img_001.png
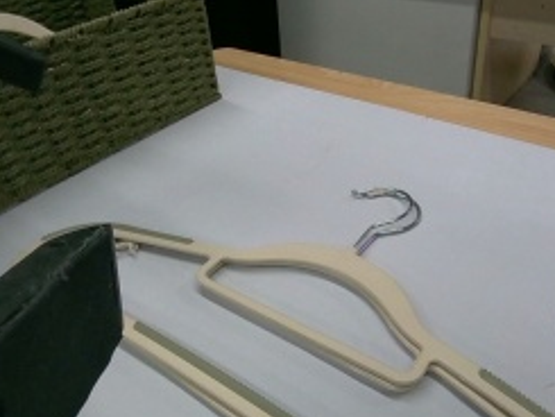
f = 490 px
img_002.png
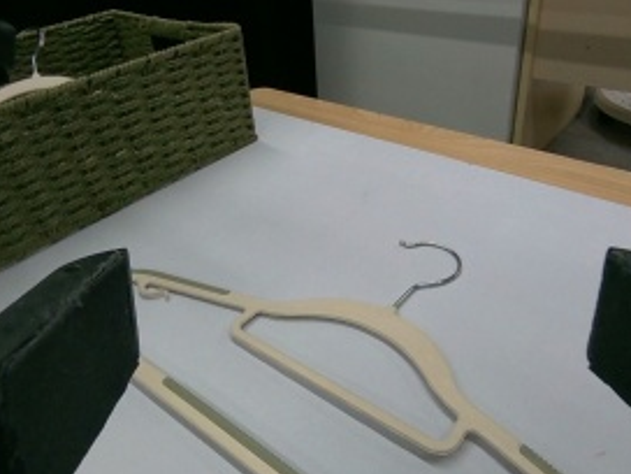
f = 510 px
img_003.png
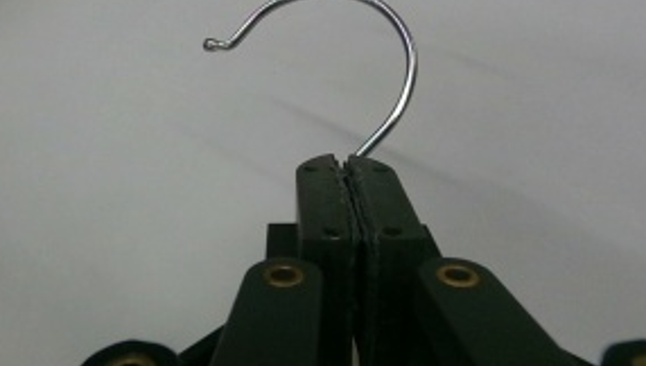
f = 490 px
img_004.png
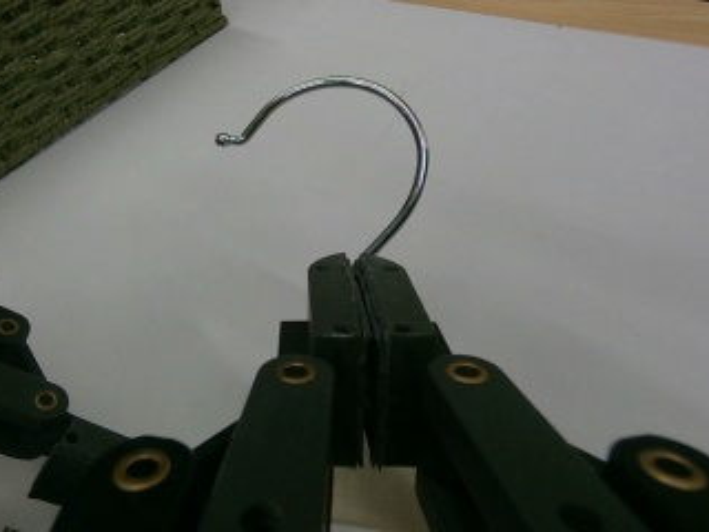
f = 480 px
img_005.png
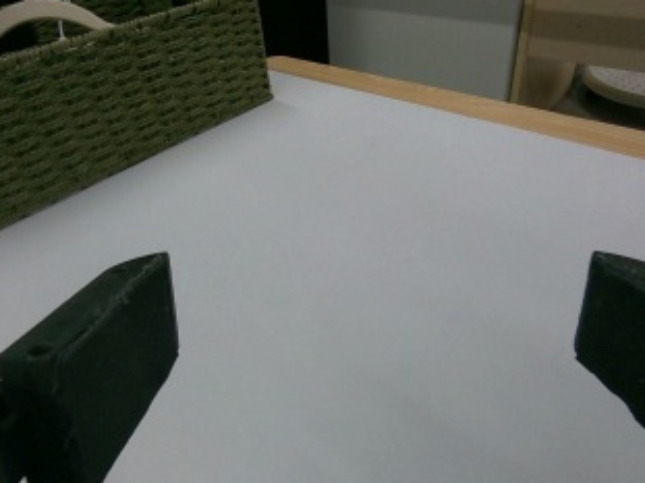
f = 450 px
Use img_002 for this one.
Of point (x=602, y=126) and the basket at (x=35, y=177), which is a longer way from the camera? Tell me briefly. The more distant is point (x=602, y=126).
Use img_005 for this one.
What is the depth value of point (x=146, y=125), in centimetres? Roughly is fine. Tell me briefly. 44 centimetres, roughly.
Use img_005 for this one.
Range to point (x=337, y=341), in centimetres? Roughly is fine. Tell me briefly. I'd say 25 centimetres.
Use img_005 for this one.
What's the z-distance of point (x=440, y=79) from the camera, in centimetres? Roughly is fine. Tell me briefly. That's 157 centimetres.
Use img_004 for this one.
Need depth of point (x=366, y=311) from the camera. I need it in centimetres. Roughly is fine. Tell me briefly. 9 centimetres.
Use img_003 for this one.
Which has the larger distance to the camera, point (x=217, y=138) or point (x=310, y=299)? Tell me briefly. Farther: point (x=217, y=138)
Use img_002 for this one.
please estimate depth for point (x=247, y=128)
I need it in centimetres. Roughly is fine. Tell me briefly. Close to 54 centimetres.
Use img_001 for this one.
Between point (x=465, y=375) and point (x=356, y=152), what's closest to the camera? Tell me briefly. The closer one is point (x=465, y=375).
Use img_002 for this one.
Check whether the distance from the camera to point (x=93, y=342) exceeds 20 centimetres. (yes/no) no
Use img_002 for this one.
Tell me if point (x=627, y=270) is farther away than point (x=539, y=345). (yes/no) no
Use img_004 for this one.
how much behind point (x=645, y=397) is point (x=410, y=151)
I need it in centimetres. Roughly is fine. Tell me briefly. Point (x=410, y=151) is 9 centimetres farther back.
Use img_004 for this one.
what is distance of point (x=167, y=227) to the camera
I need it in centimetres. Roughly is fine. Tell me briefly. That's 23 centimetres.
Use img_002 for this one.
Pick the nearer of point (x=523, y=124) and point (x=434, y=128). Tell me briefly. That would be point (x=434, y=128).
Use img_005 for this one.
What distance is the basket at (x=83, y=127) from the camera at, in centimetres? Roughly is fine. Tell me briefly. Roughly 40 centimetres from the viewpoint.
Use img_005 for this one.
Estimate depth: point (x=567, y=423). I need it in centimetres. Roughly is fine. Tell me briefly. About 20 centimetres.
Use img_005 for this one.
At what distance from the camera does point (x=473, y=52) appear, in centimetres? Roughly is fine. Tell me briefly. About 144 centimetres.
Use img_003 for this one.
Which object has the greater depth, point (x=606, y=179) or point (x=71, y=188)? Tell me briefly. Point (x=71, y=188) is farther.
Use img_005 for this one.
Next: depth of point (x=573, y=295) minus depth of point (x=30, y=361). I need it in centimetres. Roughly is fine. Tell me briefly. Roughly 20 centimetres.
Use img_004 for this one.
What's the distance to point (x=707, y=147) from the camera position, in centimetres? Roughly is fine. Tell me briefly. 22 centimetres from the camera.
